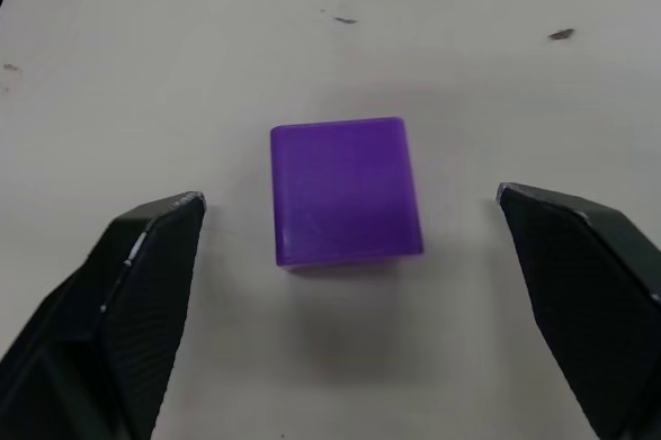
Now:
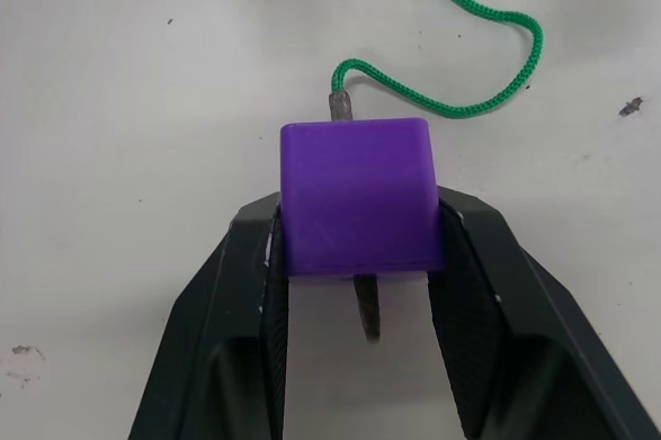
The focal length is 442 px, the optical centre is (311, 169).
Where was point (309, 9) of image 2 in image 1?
out of view
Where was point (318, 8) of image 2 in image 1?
out of view
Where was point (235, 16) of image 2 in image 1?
out of view
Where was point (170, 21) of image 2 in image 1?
out of view
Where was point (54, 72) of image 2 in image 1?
out of view
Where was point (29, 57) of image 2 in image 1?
out of view
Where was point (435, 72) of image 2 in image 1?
out of view
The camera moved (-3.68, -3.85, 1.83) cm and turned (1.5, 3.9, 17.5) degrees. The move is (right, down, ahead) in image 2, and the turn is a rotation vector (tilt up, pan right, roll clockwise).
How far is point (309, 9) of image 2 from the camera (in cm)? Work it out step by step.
In image 1: out of view, so can't triangulate
Depth ≈ 12.6 cm
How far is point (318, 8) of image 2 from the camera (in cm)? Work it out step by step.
In image 1: out of view, so can't triangulate
Depth ≈ 12.6 cm
